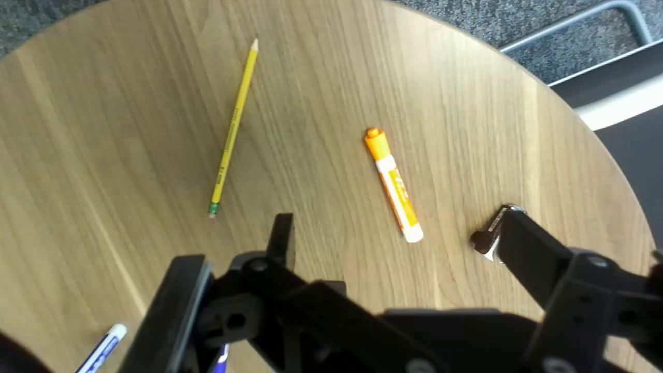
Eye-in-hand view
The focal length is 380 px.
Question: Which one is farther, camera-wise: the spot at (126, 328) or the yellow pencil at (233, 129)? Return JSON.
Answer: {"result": "spot at (126, 328)"}

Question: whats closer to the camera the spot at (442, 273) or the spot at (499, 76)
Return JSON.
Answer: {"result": "spot at (499, 76)"}

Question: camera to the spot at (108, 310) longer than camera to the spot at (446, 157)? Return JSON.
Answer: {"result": true}

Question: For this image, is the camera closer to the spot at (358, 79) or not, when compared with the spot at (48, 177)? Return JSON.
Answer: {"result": true}

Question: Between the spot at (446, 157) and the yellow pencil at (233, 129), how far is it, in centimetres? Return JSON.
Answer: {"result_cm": 20.8}

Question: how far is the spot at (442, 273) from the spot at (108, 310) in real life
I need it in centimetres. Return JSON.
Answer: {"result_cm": 40.1}

